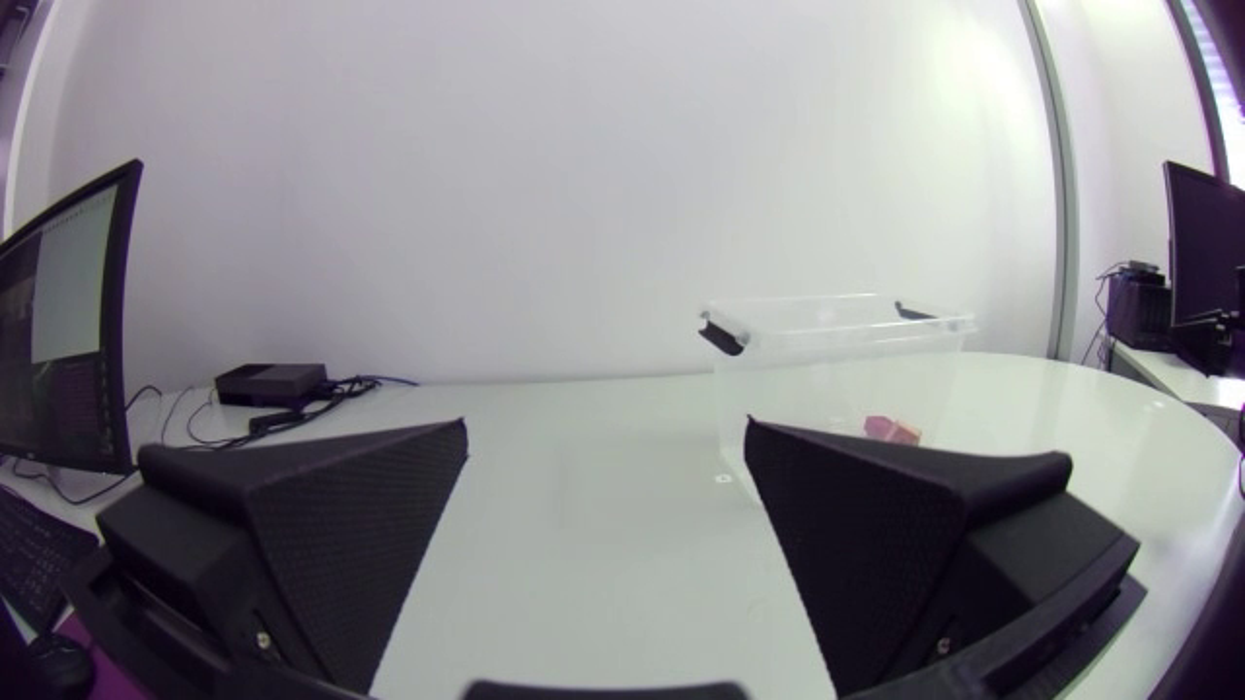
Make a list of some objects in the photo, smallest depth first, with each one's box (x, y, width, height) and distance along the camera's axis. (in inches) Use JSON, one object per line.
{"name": "clear plastic storage box", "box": [702, 294, 275, 182], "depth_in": 13.6}
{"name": "pink block", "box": [864, 416, 29, 23], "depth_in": 14.3}
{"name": "black power adapter box", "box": [214, 364, 113, 46], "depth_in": 24.7}

